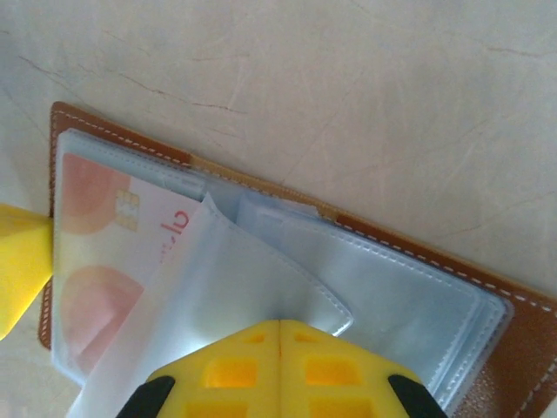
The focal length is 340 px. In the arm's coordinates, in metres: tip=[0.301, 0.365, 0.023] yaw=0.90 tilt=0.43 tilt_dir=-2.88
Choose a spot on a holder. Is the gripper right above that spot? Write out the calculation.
Holder: pixel (522, 348)
Where the gripper would land: (290, 322)
Offset right in the image ≈ 0.057 m
Offset up in the image ≈ 0.005 m (measured in the arm's xy plane; from this camera angle, the point appears below the landing spot)
Image right, in the arm's axes = (cos(yaw), sin(yaw)) = (cos(0.90), sin(0.90)) = (0.622, 0.783)
Image up, in the arm's axes = (-sin(yaw), cos(yaw)) = (-0.783, 0.622)
Move = offset right * image right + offset up * image up = 0.057 * (0.622, 0.783) + 0.005 * (-0.783, 0.622) = (0.032, 0.048) m
Goal = tip + move = (0.301, 0.365) + (0.032, 0.048) = (0.333, 0.413) m
Length of the move = sqrt(0.032^2 + 0.048^2) = 0.058 m
Lined up (within 0.02 m)? 0.058 >= 0.02, so no
